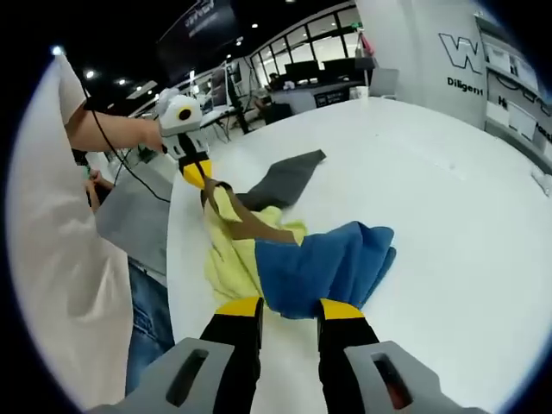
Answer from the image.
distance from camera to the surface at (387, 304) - 15.6cm
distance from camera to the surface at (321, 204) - 29.2cm
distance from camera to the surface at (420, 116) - 52.4cm
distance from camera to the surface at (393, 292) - 16.3cm
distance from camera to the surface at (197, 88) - 416.2cm
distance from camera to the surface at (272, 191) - 34.4cm
